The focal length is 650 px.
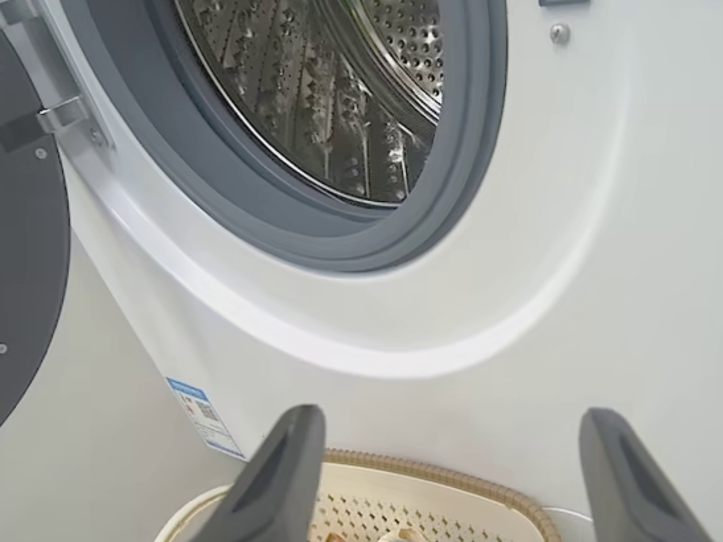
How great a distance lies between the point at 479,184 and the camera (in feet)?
1.116

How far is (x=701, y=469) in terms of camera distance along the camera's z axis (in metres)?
0.323

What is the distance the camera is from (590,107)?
0.274m

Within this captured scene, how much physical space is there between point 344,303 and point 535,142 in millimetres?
206

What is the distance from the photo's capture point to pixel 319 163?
0.525 m

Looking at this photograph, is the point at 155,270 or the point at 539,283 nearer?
the point at 539,283

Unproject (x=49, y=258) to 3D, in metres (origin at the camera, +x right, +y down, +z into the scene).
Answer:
(-0.232, -0.008, 0.516)

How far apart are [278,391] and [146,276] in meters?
0.152

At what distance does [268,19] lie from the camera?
54.6 centimetres

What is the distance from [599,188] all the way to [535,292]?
7.7 cm

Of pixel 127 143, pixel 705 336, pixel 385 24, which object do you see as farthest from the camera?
pixel 385 24

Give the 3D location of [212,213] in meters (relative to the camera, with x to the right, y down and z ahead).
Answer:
(-0.107, -0.040, 0.492)

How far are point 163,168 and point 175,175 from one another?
0.034ft

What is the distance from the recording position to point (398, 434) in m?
0.489

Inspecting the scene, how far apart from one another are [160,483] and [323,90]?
46.4 cm

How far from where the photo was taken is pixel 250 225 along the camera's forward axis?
0.477 meters

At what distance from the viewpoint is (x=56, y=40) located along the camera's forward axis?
48.0 centimetres

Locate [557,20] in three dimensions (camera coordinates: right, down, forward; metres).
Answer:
(0.080, -0.102, 0.266)

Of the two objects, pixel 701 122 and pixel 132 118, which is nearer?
pixel 701 122

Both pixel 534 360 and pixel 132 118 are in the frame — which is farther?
pixel 132 118

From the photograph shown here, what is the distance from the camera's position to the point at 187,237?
1.741ft

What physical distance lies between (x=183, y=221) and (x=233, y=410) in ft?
0.706

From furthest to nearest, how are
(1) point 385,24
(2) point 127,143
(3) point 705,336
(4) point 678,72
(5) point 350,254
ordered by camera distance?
(1) point 385,24 > (2) point 127,143 > (5) point 350,254 > (3) point 705,336 > (4) point 678,72
